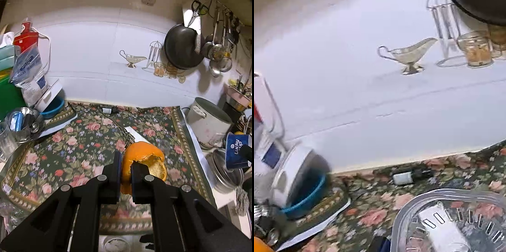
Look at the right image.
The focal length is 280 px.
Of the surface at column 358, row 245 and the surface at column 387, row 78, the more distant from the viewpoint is the surface at column 387, row 78.
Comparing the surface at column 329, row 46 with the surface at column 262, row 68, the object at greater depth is the surface at column 262, row 68.
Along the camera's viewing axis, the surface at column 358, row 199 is 692 millimetres out.
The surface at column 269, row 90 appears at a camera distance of 772 millimetres.
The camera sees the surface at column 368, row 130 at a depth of 704 millimetres.
